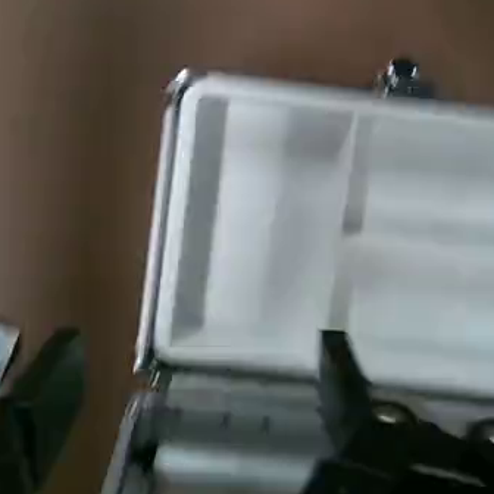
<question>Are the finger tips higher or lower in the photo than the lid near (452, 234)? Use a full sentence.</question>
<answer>The finger tips are lower in the photo.</answer>
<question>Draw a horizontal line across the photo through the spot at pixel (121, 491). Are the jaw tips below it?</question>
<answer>No.</answer>
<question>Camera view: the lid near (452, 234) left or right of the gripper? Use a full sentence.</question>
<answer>The lid lies to the gripper's right.</answer>
